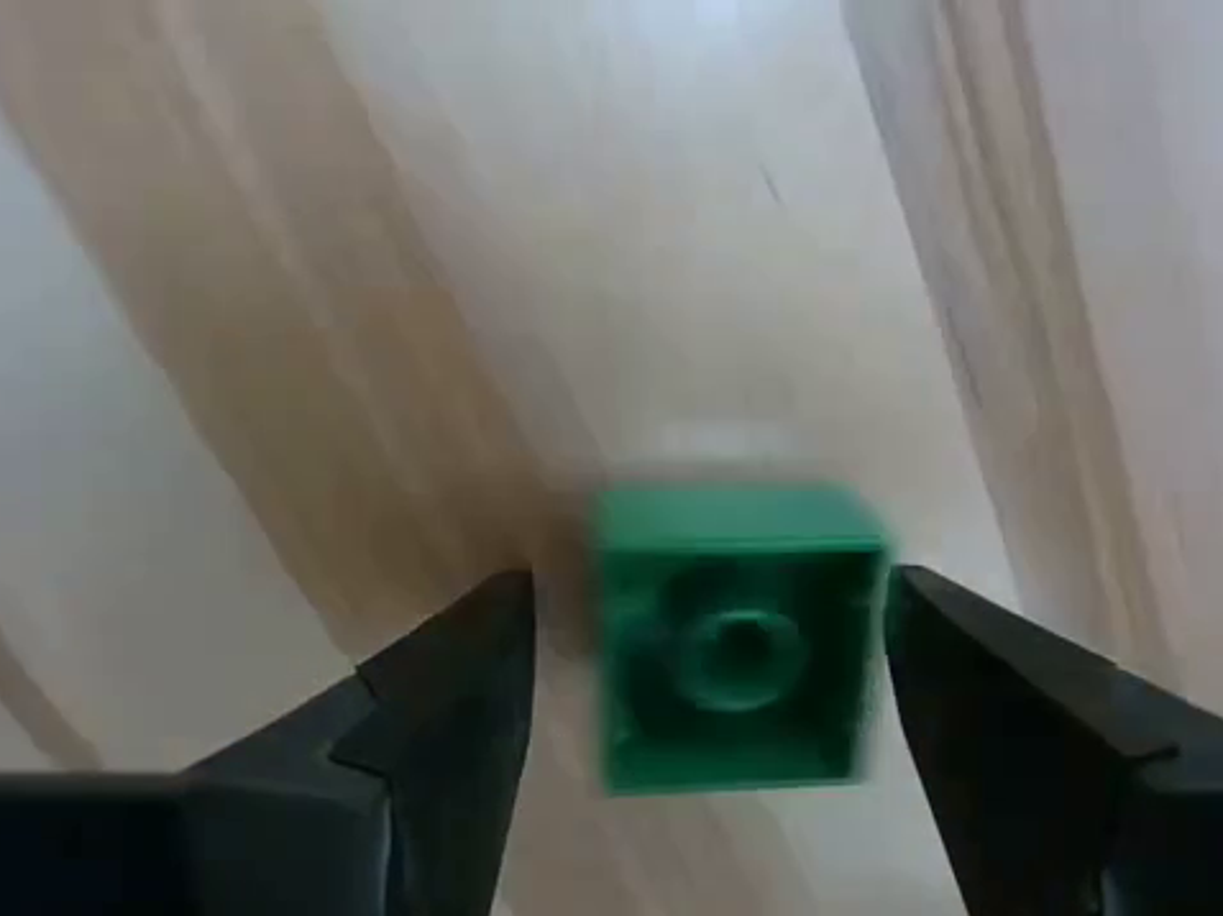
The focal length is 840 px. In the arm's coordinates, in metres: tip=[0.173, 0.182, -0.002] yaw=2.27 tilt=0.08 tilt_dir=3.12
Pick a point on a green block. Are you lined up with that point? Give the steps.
Green block: at (730, 638)
Spot straight below the gripper: (708, 608)
Offset right in the picture ≈ 0.003 m
Offset up in the picture ≈ -0.005 m
Picture right, in the arm's axes = (cos(yaw), sin(yaw)) = (cos(2.27), sin(2.27)) = (-0.644, 0.765)
Picture up, in the arm's axes = (-sin(yaw), cos(yaw)) = (-0.765, -0.644)
Move = offset right × picture right + offset up × picture up = 0.003 × (-0.644, 0.765) + (-0.005) × (-0.765, -0.644) = (0.002, 0.006) m
Target = tip + move = (0.173, 0.182) + (0.002, 0.006) = (0.175, 0.188) m
Distance to move = √(0.002² + 0.006²) = 0.006 m
Lined up (within 0.02 m)? 0.006 < 0.02, so yes
